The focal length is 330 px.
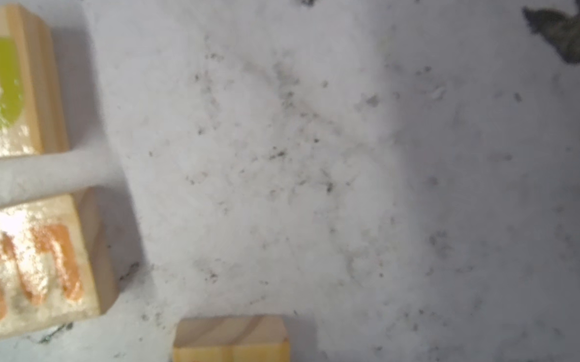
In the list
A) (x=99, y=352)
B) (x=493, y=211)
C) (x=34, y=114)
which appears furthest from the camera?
(x=493, y=211)

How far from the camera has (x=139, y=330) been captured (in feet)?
0.29

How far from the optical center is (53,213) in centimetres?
6.7

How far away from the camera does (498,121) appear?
104 millimetres

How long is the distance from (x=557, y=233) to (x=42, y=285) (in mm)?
141

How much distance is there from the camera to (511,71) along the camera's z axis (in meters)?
0.10

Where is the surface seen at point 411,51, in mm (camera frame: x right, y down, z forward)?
(31, -32, 97)

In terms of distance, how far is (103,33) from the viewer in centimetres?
7.9

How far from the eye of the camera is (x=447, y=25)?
9.8 cm

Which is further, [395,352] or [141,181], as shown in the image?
[395,352]

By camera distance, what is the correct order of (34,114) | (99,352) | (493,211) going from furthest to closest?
(493,211) > (99,352) > (34,114)

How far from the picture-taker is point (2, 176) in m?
0.07

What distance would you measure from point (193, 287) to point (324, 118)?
0.06 m

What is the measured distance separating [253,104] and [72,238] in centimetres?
5.5

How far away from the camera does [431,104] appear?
0.10 m

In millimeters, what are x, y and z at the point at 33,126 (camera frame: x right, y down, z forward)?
(-56, -11, 64)

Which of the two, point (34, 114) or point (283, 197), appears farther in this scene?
point (283, 197)

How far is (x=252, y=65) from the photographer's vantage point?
0.09 metres

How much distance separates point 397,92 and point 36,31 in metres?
0.09

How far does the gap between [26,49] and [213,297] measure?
73 mm

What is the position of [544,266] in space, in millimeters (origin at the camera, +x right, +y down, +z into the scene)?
(73, 24, 112)

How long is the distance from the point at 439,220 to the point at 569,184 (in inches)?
1.51

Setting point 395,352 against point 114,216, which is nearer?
point 114,216
